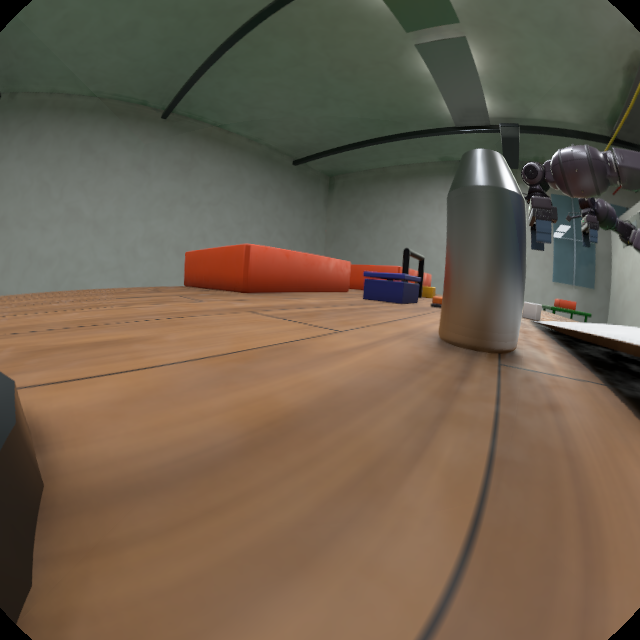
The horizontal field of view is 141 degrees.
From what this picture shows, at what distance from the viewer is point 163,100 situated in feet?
9.706

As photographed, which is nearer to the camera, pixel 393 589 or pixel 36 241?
pixel 393 589

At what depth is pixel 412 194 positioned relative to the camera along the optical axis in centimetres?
589.4

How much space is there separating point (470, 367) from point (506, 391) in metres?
0.035

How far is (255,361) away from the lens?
0.119 m

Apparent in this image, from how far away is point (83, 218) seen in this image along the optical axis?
9.201ft

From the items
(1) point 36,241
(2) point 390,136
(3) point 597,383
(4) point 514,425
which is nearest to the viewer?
(4) point 514,425

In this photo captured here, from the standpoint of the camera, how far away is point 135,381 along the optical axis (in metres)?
0.079

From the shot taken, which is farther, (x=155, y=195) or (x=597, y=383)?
(x=155, y=195)

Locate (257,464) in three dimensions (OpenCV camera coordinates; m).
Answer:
(-0.014, 0.032, 0.050)

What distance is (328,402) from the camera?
0.083 meters

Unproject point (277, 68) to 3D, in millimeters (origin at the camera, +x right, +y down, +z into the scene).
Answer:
(-657, -3889, 2628)

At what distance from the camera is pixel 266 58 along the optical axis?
2371mm

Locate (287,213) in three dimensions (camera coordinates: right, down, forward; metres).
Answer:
(-0.858, -2.812, 6.423)

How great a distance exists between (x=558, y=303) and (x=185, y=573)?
3220 millimetres

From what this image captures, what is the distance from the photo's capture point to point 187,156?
13.202ft

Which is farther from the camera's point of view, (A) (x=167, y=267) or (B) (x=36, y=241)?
(A) (x=167, y=267)

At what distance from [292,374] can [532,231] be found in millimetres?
733

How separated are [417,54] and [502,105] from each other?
5.893ft

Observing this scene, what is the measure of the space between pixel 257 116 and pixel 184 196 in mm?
2223

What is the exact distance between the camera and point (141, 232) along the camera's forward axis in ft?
12.253

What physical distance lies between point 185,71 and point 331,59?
7.574 feet

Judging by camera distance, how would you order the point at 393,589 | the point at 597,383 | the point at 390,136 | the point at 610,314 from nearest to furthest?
1. the point at 393,589
2. the point at 597,383
3. the point at 610,314
4. the point at 390,136
